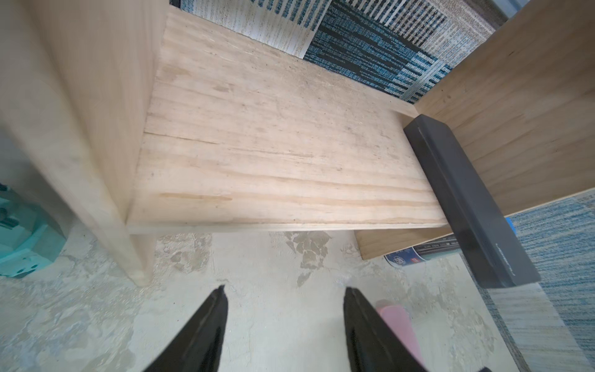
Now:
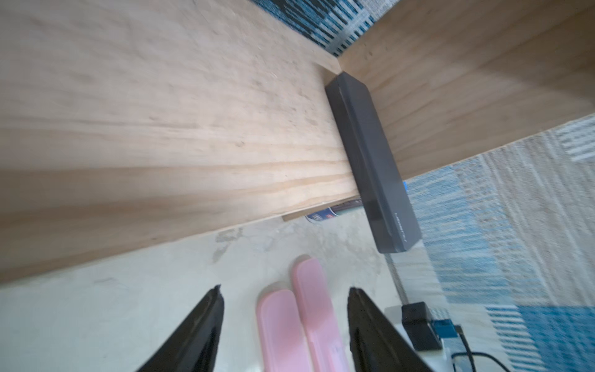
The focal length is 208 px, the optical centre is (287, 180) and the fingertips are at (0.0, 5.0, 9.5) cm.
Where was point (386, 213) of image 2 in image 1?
[483, 243]
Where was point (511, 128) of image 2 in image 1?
out of view
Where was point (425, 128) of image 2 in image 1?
[525, 159]
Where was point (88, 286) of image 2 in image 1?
[212, 281]
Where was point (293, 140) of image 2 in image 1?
[378, 169]
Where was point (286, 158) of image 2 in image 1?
[374, 182]
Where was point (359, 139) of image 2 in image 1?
[443, 170]
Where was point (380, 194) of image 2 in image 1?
[474, 223]
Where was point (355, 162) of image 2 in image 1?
[440, 191]
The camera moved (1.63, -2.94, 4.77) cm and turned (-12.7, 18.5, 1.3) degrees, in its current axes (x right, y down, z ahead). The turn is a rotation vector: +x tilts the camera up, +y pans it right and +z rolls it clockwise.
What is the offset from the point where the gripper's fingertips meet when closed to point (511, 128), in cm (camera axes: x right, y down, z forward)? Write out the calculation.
Same point in image 1: out of view, so can't triangulate
Depth ~ 20.4 cm
Right of the camera ~ 22.1 cm
Down from the camera ~ -4.8 cm
Offset = (right, down, depth) - fingertips = (22.1, -4.8, 20.4) - (0.0, 5.0, 9.5) = (22.1, -9.8, 10.9) cm
Is that point where the fingertips would close? no
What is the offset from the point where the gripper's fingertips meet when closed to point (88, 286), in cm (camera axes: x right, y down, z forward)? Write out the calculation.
Same point in image 1: (212, 281)
Lens distortion: small
Without the rotation = (212, 281) rotated by (12.7, -18.5, -1.3) degrees = (136, 244)
Parallax in x = 136 - 88 = 48 px
Pixels from centre = 136 - 287 = -151 px
Depth = (focal length * move right - pixels from centre * move ahead) / parallax = (208 * 1.63 - (-151) * 4.77) / 48 = (339.04 - (-720.27)) / 48 = 1059.31 / 48 = 22.1 cm
Right of the camera ~ -21.2 cm
Down from the camera ~ 10.5 cm
Offset = (right, down, depth) - fingertips = (-21.2, 10.5, 22.1) - (0.0, 5.0, 9.5) = (-21.2, 5.5, 12.6) cm
Is that point where the fingertips would close? no
